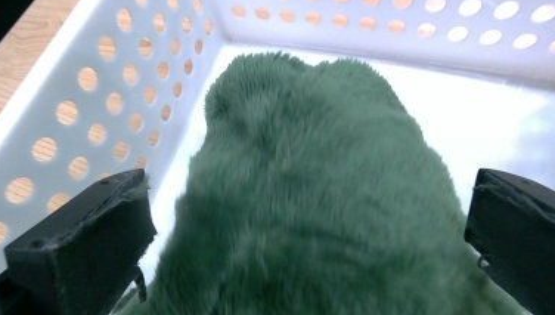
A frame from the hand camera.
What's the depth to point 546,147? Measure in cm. I'd estimate 14.7cm.
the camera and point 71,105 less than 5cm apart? Nope.
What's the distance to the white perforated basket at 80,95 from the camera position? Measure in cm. The white perforated basket at 80,95 sits about 11.8cm away.
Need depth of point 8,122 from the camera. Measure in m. 0.099m from the camera.
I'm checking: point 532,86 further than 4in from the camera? Yep.
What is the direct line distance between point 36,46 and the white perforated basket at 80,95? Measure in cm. About 17.4cm apart.
